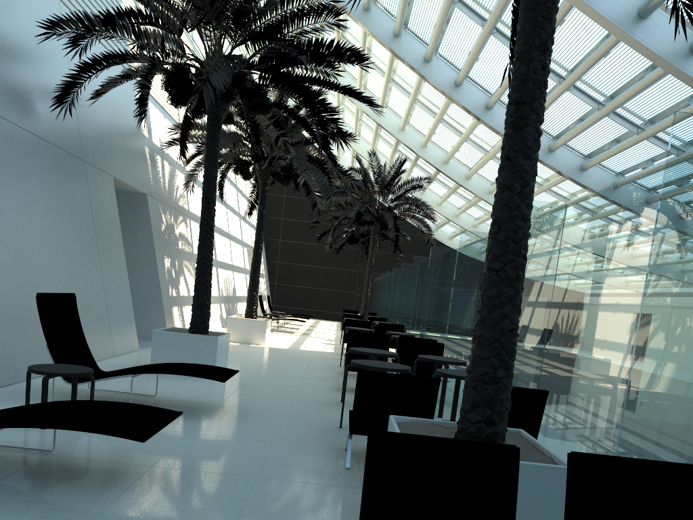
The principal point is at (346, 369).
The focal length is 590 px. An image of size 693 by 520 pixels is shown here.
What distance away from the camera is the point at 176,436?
554cm

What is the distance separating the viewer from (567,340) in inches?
220

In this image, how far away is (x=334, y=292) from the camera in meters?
33.9

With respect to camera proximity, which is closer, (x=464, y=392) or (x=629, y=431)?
(x=629, y=431)

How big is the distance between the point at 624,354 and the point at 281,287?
30311 mm

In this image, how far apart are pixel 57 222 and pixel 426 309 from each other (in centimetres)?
668

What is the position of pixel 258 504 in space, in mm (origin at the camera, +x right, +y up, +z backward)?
(-600, -923, -4041)

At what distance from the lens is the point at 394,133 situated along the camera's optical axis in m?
20.7

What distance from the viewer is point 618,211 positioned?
4810 mm

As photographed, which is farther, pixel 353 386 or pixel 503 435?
pixel 353 386

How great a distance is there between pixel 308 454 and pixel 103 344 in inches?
229

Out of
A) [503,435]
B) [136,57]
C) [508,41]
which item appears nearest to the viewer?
[503,435]

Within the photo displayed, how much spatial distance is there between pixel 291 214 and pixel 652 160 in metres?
22.6

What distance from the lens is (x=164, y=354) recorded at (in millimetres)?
8999

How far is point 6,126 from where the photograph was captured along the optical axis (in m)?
7.49

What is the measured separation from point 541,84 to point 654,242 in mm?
1230

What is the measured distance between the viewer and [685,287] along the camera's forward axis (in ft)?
10.7

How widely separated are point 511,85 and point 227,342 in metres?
6.94

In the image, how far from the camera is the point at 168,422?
421cm

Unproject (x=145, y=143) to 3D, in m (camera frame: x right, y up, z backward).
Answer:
(-4.52, 5.07, -13.24)

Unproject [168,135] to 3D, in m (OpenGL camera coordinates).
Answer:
(-4.62, 6.08, -15.29)

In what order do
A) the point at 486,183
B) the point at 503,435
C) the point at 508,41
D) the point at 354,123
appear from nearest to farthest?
1. the point at 503,435
2. the point at 508,41
3. the point at 486,183
4. the point at 354,123

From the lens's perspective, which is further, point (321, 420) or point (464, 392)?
point (321, 420)
